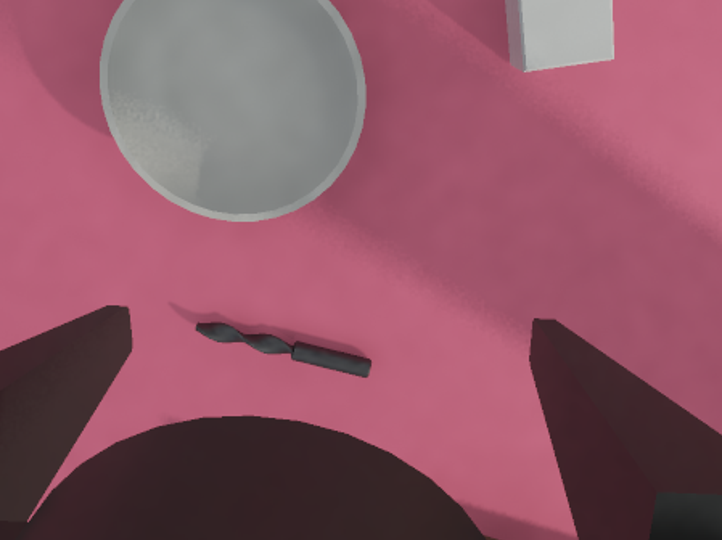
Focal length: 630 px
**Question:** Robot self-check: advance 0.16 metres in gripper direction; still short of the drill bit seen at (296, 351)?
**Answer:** No.

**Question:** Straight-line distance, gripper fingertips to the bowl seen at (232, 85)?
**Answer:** 0.123 metres.

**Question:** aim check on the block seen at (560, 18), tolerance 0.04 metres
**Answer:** No.

